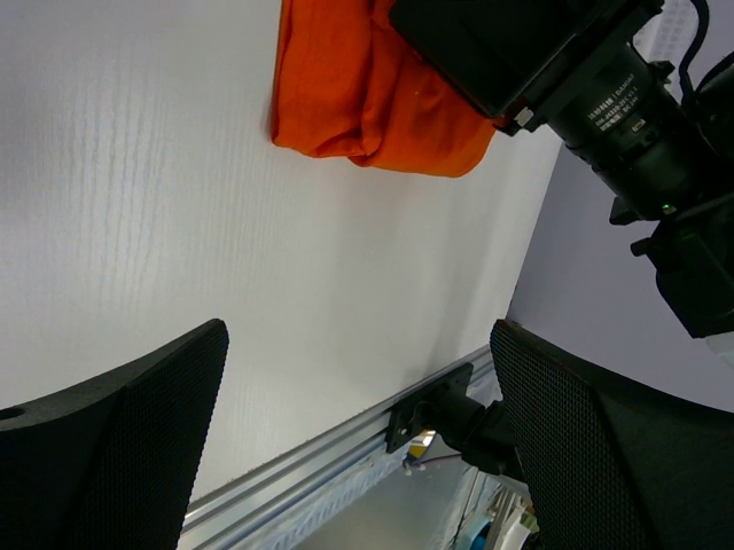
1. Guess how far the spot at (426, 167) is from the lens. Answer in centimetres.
33.8 cm
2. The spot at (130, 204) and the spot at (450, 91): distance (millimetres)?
216 mm
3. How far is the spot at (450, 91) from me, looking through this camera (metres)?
0.309 m
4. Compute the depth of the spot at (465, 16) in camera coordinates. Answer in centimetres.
23.3 cm
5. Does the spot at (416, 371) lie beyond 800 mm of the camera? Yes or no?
no
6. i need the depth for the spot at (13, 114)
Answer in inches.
6.7 in
